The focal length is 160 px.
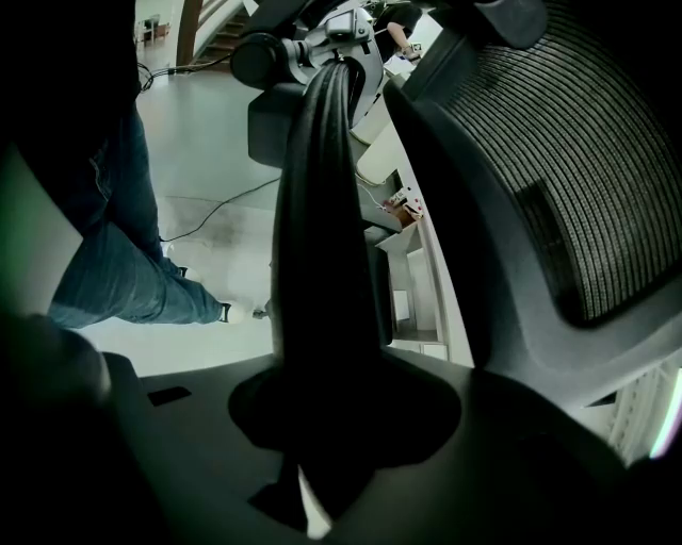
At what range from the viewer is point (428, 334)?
33.14 inches

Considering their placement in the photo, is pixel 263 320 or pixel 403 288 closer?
pixel 263 320

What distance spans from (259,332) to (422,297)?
3.674ft

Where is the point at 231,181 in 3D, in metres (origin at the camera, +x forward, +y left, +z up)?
(0.742, 0.638, 0.500)

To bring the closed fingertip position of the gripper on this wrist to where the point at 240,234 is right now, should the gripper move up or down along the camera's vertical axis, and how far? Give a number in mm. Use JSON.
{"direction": "up", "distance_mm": 286}

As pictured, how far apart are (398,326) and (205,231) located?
142.1cm

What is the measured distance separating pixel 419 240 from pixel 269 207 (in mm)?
1017

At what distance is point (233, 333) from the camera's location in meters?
0.822

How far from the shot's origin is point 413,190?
1.273 metres

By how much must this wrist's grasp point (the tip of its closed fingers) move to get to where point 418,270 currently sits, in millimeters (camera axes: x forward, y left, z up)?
(1028, -561, 38)

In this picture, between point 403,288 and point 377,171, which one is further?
point 377,171

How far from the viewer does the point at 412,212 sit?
111.3cm

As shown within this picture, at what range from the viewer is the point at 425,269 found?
1095 millimetres

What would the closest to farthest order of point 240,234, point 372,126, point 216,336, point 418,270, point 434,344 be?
1. point 434,344
2. point 216,336
3. point 240,234
4. point 418,270
5. point 372,126

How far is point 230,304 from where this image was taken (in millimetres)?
814

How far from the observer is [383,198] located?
1.403 metres

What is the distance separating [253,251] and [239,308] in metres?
0.382

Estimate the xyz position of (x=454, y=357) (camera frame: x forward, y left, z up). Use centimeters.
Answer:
(57.1, -48.5, -38.8)

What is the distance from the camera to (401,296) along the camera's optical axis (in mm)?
1086

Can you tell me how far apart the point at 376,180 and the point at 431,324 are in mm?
1289

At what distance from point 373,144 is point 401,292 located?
1.224 m

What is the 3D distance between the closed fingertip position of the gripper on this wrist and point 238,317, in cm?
97.8

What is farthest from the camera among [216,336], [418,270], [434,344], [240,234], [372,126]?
[372,126]

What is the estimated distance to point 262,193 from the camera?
2.795ft

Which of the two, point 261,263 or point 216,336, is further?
point 261,263

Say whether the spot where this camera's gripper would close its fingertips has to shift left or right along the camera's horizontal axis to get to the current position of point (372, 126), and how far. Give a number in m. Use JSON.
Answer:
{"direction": "right", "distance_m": 0.317}

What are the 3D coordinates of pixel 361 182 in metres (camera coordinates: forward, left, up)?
(1.313, -0.158, 0.762)
